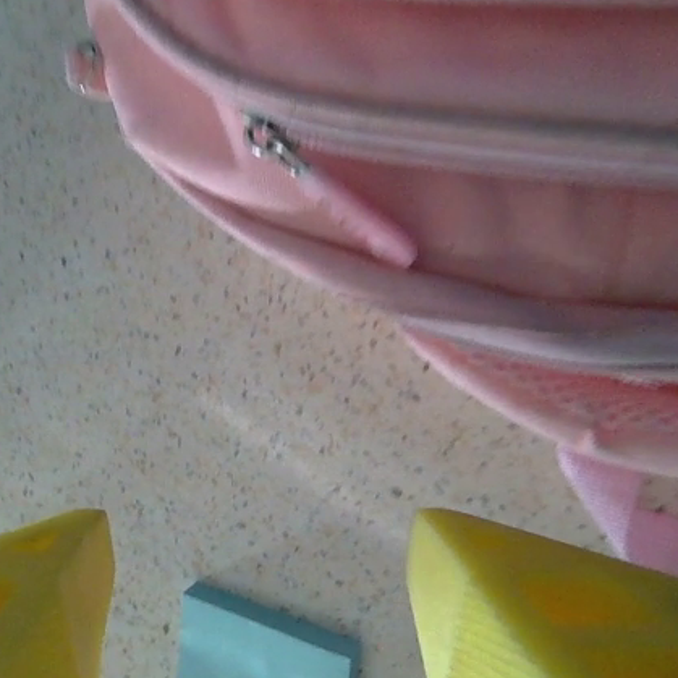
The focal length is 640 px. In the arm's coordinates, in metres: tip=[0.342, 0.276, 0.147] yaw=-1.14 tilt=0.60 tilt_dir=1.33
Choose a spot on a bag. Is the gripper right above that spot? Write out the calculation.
Bag: pixel (458, 73)
Where the gripper would land: (450, 370)
Error right in the picture: about 0.019 m
Error up in the picture: about 0.074 m
Picture right, in the arm's axes = (cos(yaw), sin(yaw)) = (cos(-1.14), sin(-1.14)) = (0.418, -0.909)
Picture up, in the arm's axes = (-sin(yaw), cos(yaw)) = (0.909, 0.418)
Move = error right * picture right + error up * picture up = 0.019 * (0.418, -0.909) + 0.074 * (0.909, 0.418) = (0.075, 0.014) m
Target = tip + move = (0.342, 0.276) + (0.075, 0.014) = (0.417, 0.290) m
Length of the move = sqrt(0.075^2 + 0.014^2) = 0.076 m
Lined up (within 0.02 m)? 0.076 >= 0.02, so no
